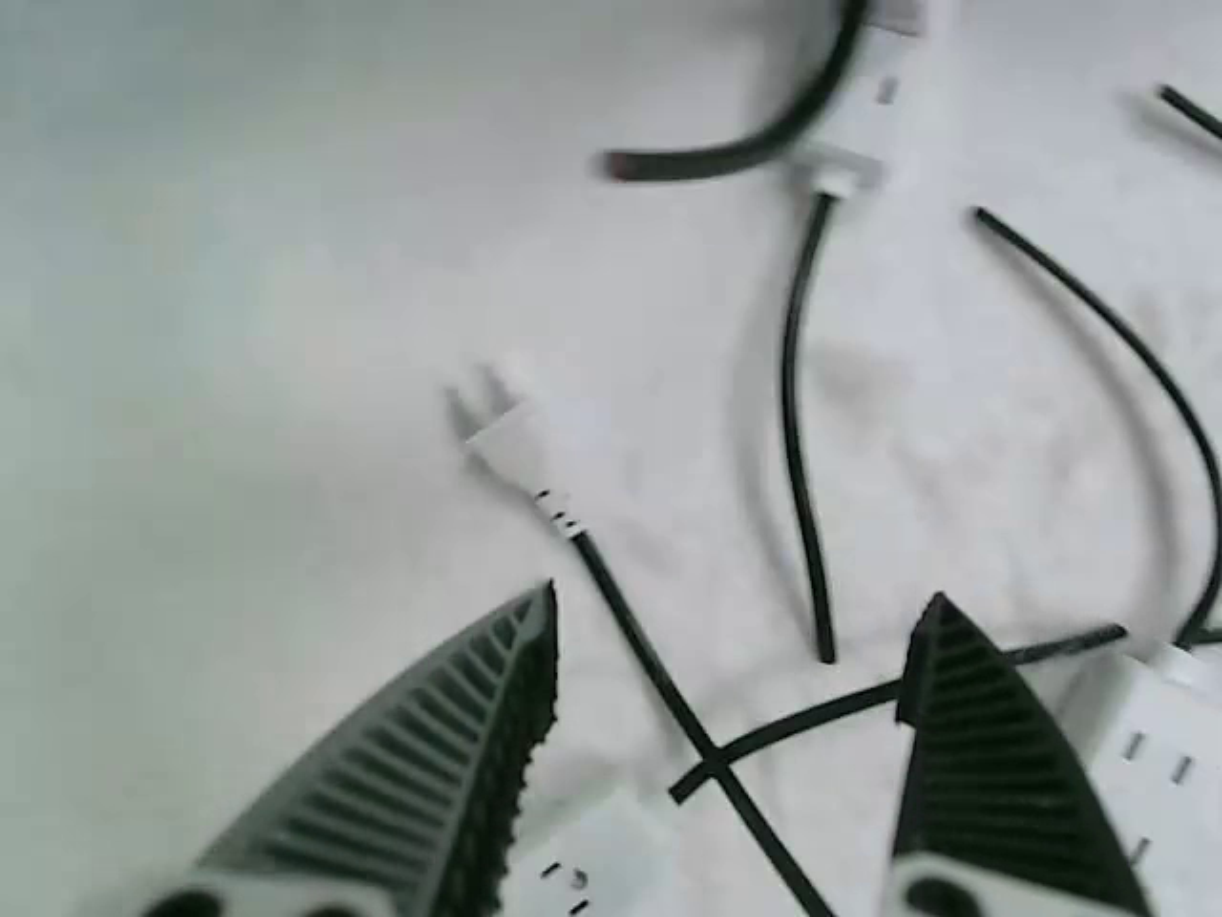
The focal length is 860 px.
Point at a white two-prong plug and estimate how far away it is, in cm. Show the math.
Position in the image: (503, 421)
Edges: (485, 467), (548, 444)
Size in pixels = √((548 − 485)² + (467 − 444)²) = 67 px
Actual size ≈ 1.8 cm
Depth = focal length × actual size / size in pixels = 860 × 1.8 / 67 = 23.1 cm
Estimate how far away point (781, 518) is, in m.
0.23
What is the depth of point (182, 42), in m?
0.23
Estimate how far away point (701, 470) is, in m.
0.23
